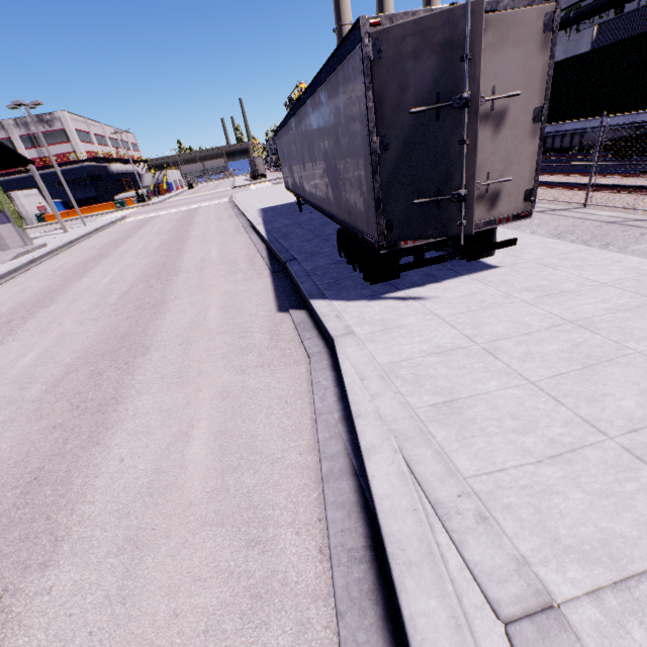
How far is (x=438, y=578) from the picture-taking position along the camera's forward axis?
1.96m

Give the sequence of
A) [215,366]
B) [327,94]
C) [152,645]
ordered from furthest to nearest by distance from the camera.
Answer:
[327,94] → [215,366] → [152,645]

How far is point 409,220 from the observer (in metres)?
4.82

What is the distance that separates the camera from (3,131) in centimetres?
5062

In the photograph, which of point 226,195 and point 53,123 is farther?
point 53,123

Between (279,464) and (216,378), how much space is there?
201 centimetres

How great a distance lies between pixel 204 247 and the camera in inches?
535

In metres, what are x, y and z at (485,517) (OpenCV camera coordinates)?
(1.11, 1.32, 2.21)

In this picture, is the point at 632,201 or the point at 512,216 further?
the point at 632,201

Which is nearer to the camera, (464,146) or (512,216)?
(464,146)

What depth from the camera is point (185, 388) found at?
4695mm

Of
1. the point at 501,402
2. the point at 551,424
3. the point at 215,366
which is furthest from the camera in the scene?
the point at 215,366

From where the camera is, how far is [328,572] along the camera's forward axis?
7.66ft

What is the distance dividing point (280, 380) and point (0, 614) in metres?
3.09

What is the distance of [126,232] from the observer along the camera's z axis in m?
23.1

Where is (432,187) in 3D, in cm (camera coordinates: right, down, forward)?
(152, -190, 452)

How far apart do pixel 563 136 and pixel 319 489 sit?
60.1 ft

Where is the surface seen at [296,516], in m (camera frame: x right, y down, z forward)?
(-0.23, 1.63, 2.74)

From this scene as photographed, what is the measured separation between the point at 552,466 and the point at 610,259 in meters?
4.86

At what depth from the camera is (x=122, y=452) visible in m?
3.76

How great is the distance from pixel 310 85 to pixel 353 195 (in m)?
3.26

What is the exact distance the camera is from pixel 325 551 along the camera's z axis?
2.46 meters

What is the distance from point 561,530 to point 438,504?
751mm
